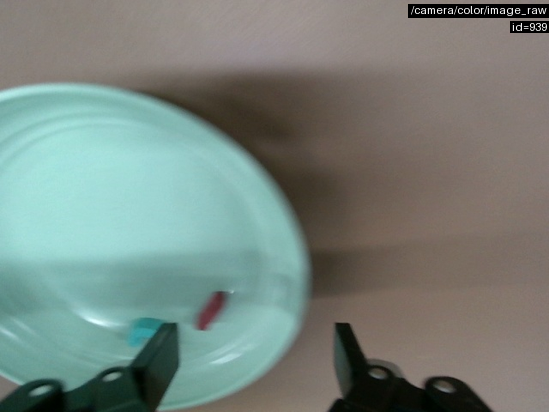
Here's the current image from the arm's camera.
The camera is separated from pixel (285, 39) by 146 millimetres.
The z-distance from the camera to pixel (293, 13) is 142 millimetres.
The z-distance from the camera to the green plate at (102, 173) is 165 millimetres.
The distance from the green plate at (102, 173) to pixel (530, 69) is 212 millimetres.
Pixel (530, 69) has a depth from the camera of 155 millimetres.
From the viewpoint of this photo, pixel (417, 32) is 147 millimetres away.
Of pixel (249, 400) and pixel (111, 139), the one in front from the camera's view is pixel (111, 139).
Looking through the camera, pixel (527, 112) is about 164 millimetres away.
